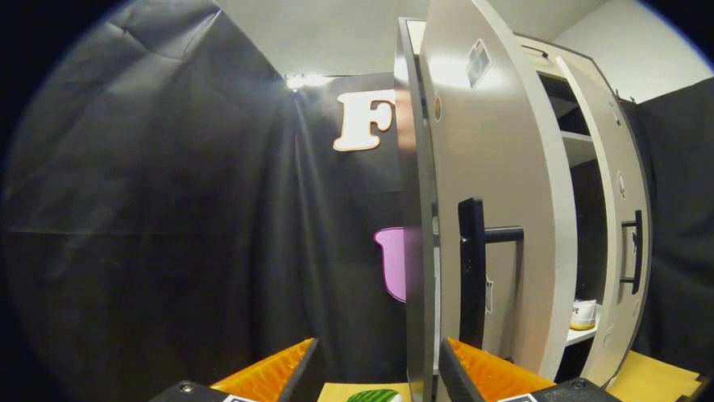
Range to pixel 253,147? Roughly is fine. Reply in plain English.
Answer: The scene depth at pixel 253,147 is 0.72 meters.
How far is pixel 272,288 from me, looking through this camera? Roughly is fine. Reply in plain English.
Answer: Pixel 272,288 sits 0.75 meters from the camera.
is the camera less than 0.2 meters away from pixel 192,218
Return a boolean.
Answer: false
Does pixel 496,394 lie farther from the camera than pixel 304,238? Return a boolean.
Answer: false
Distance of pixel 367,143 from the lens? Roughly is fine. Reply in plain English.
Answer: The camera's distance to pixel 367,143 comes out to 0.91 meters.
What distance separates pixel 359,316 from the camera? Roughly is fine. Reply in plain English.
Answer: Pixel 359,316 sits 0.84 meters from the camera.
